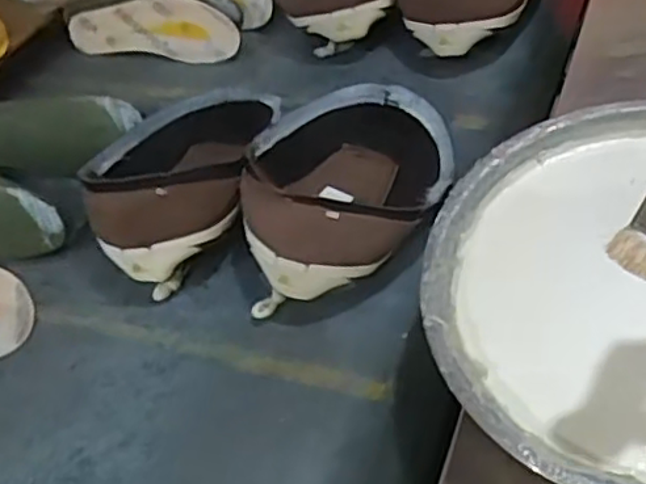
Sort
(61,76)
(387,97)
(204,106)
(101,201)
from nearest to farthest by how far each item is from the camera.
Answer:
1. (101,201)
2. (387,97)
3. (204,106)
4. (61,76)

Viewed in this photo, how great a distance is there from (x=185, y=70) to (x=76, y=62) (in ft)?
0.56

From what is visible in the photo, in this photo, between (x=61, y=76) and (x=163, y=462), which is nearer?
(x=163, y=462)

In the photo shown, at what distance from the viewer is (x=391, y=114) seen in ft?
2.54

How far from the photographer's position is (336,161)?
2.424 ft

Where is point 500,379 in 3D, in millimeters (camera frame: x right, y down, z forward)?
(115, 88, 480)

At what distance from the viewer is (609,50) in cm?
90.4

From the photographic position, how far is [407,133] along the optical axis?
2.490ft

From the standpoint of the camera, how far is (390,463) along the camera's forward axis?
0.57 meters

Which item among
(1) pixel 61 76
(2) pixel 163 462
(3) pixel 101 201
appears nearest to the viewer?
(2) pixel 163 462

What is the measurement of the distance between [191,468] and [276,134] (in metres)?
0.30

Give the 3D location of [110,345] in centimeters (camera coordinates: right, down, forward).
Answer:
(-18.3, 8.9, 71.5)

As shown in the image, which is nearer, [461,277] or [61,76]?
[461,277]

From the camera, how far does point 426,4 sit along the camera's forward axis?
2.588 ft

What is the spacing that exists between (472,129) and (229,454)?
38.9 cm

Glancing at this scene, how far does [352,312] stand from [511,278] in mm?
172

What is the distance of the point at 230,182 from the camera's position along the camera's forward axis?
2.271 feet

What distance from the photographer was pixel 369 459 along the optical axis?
574 mm

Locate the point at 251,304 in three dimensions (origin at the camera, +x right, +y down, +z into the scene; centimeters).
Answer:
(-6.1, 5.4, 69.5)

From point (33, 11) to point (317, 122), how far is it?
554mm

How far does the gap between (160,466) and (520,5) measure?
1.856 ft

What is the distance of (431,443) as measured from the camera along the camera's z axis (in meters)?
0.57

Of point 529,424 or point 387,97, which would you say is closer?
point 529,424
